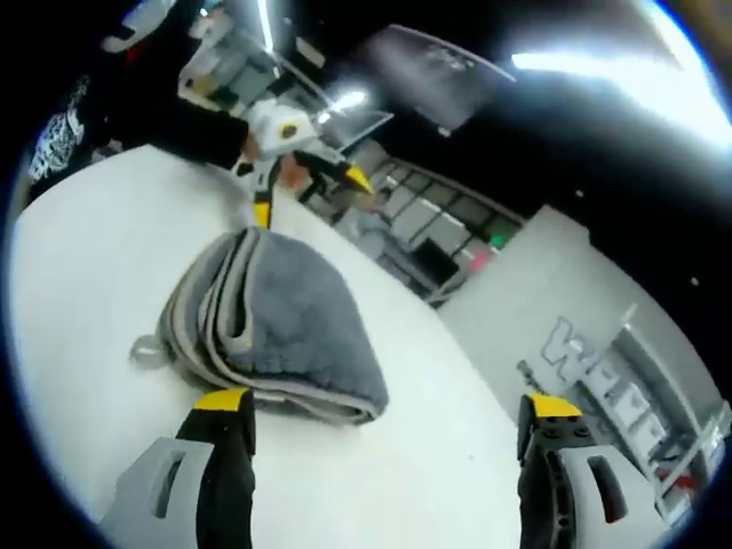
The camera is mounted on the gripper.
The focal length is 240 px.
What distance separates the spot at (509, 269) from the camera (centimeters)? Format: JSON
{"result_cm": 262.3}
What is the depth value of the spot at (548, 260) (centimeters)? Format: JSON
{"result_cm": 237.3}
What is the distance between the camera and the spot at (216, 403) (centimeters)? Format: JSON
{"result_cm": 7.2}
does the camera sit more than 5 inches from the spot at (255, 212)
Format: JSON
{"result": true}
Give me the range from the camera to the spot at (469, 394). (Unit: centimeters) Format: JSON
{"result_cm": 57.9}
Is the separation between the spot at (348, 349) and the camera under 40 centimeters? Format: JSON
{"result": true}
